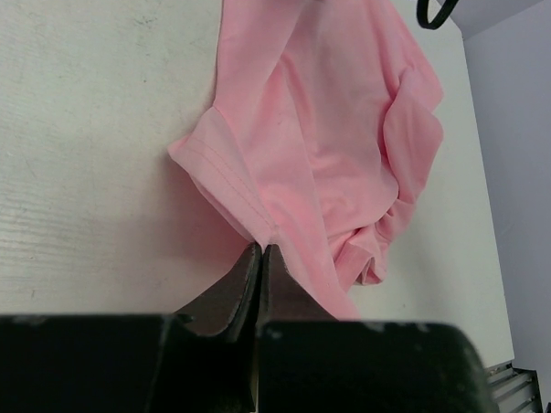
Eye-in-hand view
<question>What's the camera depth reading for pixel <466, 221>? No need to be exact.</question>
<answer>Roughly 0.58 metres.</answer>
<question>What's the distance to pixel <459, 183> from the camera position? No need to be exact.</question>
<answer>Roughly 0.59 metres.</answer>
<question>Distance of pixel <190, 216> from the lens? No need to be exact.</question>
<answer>Roughly 0.24 metres.</answer>
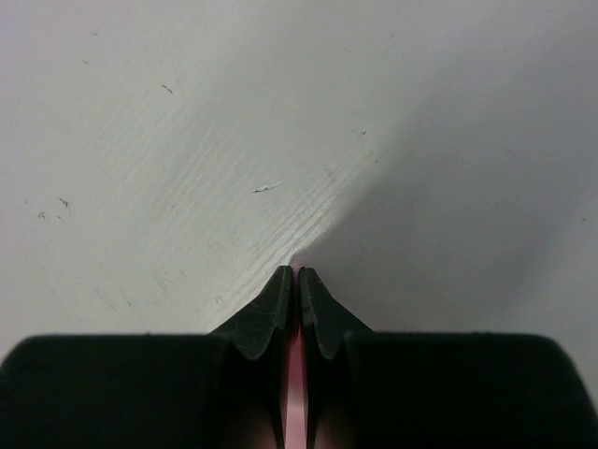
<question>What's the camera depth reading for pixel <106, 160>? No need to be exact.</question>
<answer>Roughly 0.17 metres.</answer>
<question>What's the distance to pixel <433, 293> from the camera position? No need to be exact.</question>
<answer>Roughly 0.14 metres.</answer>
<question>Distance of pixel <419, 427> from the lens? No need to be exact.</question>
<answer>Roughly 0.03 metres.</answer>
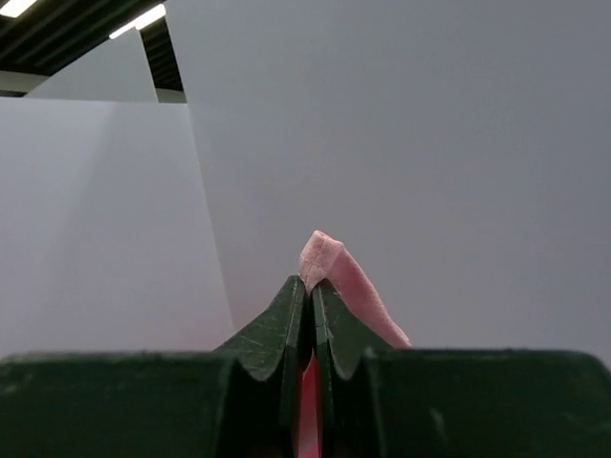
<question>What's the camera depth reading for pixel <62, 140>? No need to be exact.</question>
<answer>Roughly 0.86 metres.</answer>
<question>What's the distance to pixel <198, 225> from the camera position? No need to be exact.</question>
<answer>Roughly 1.12 metres.</answer>
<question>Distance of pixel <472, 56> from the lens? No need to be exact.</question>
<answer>Roughly 0.65 metres.</answer>
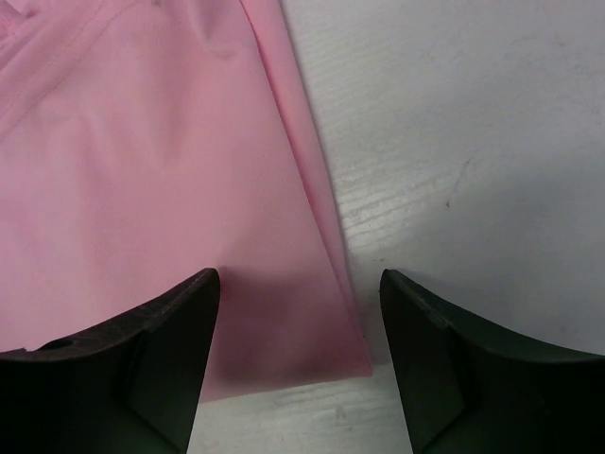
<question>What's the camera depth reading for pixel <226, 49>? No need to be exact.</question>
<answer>Roughly 0.16 metres.</answer>
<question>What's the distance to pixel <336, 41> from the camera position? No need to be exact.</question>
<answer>Roughly 0.15 metres.</answer>
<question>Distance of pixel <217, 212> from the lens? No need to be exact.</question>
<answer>Roughly 0.17 metres.</answer>
